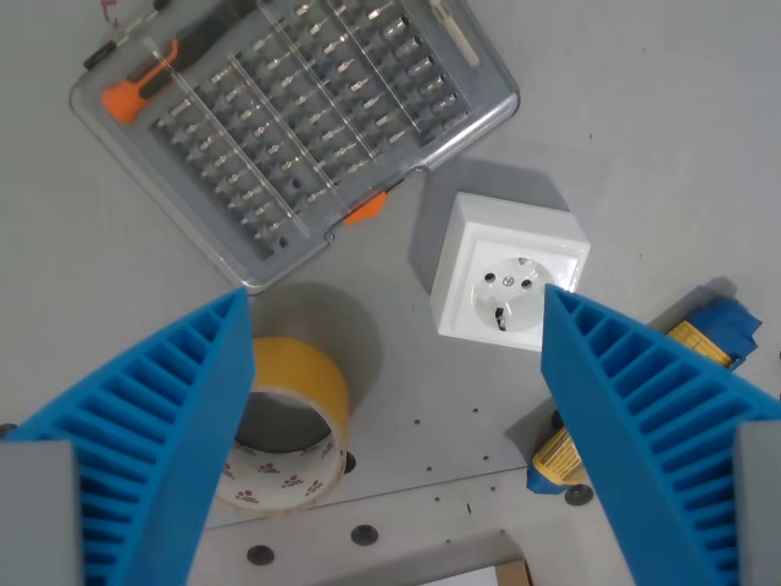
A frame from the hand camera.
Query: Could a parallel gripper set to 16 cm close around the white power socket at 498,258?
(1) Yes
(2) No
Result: (1) Yes
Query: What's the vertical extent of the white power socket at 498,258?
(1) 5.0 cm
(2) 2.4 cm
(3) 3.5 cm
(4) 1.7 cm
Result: (1) 5.0 cm
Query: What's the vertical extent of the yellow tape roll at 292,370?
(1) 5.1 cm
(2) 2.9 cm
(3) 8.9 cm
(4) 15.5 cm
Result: (1) 5.1 cm
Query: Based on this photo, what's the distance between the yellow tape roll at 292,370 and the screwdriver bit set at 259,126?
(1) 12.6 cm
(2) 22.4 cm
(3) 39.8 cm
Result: (1) 12.6 cm
